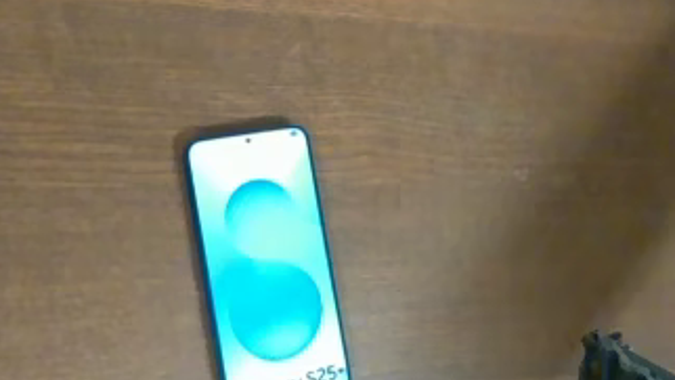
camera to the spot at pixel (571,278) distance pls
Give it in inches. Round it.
I'd say 20 inches.
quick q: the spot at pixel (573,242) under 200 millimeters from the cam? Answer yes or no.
no
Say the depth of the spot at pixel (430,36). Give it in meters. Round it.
The camera is 0.46 meters from the spot at pixel (430,36).
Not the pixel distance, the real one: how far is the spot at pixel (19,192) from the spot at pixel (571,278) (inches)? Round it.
Somewhere around 15 inches.
